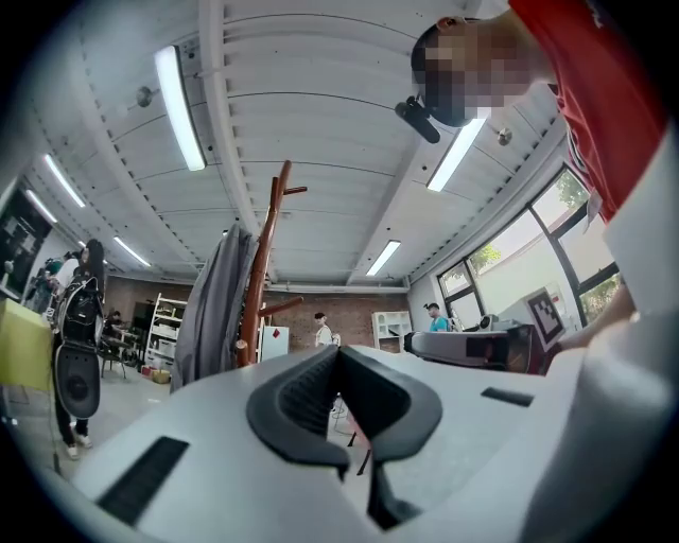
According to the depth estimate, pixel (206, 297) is twenty-six centimetres from the camera.
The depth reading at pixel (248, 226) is two hundred seven centimetres.
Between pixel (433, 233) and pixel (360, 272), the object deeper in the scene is pixel (360, 272).
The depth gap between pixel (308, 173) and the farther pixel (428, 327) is one hundred eighty-four centimetres.
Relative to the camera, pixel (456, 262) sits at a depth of three hundred five centimetres.
